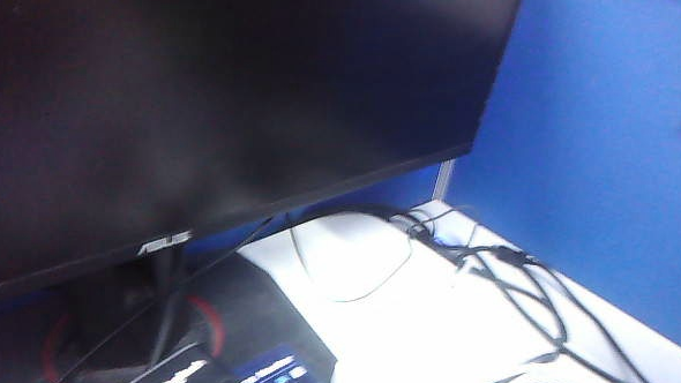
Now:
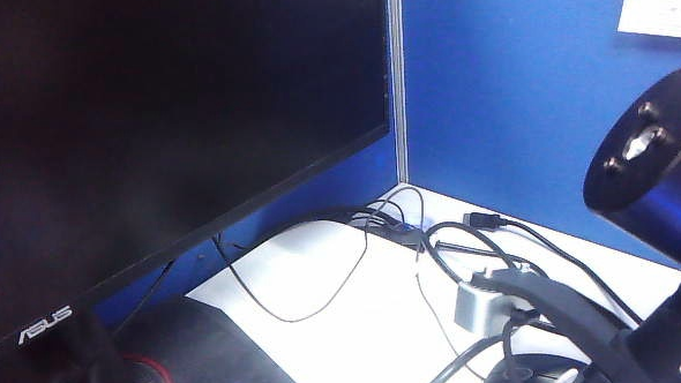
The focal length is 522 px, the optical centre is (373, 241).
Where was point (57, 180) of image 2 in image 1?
[227, 116]
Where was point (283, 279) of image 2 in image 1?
[329, 260]
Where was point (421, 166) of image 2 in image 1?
[461, 189]
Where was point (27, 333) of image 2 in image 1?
[146, 248]
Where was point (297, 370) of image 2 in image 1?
[340, 347]
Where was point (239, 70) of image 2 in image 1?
[389, 62]
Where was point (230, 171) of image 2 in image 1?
[348, 149]
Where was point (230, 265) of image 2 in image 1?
[280, 233]
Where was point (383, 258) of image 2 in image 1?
[426, 265]
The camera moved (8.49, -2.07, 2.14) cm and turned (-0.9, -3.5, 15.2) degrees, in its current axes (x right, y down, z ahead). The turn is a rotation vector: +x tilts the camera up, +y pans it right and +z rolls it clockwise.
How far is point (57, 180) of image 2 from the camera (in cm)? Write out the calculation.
In image 1: (227, 116)
Lens distortion: small
Without the rotation = (227, 116) rotated by (0.9, 3.5, -15.2) degrees = (232, 148)
Parallax in x = 232 - 57 = 175 px
Pixels from centre = 232 - 373 = -141 px
Depth = (focal length × move right - pixels from centre × move ahead) / parallax = (522 × 8.49 - (-141) × 2.14) / 175 = (4431.78 - (-301.74)) / 175 = 4733.52 / 175 = 27.0 cm
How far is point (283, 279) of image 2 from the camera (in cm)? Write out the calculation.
In image 1: (329, 260)
Lens distortion: small
Without the rotation = (329, 260) rotated by (0.9, 3.5, -15.2) degrees = (366, 258)
Parallax in x = 366 - 283 = 83 px
Pixels from centre = 366 - 373 = -7 px
Depth = (focal length × move right - pixels from centre × move ahead) / parallax = (522 × 8.49 - (-7) × 2.14) / 83 = (4431.78 - (-14.98)) / 83 = 4446.76 / 83 = 53.6 cm
